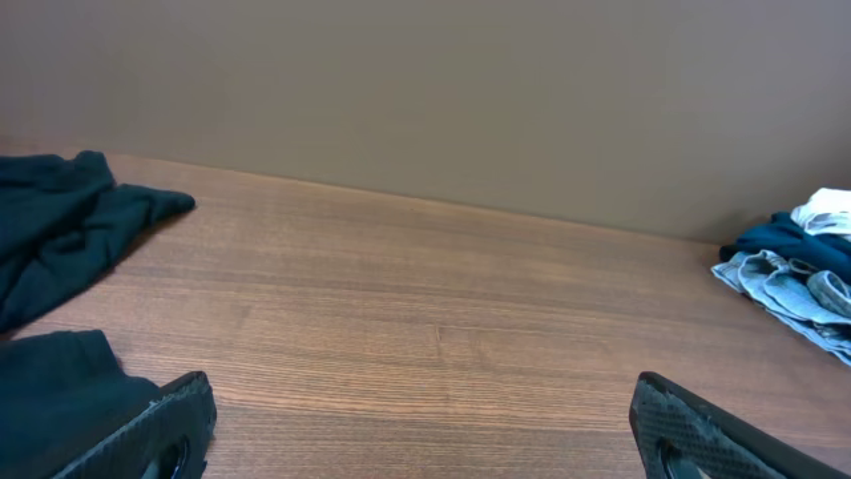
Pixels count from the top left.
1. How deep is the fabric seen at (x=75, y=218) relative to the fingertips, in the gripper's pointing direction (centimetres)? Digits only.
28.4
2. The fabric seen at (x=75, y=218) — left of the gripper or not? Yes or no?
yes
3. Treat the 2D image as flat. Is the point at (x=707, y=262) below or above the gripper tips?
above
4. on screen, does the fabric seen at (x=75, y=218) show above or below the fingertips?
above
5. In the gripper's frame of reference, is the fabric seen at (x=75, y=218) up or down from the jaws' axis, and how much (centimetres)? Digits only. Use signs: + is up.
-8.0
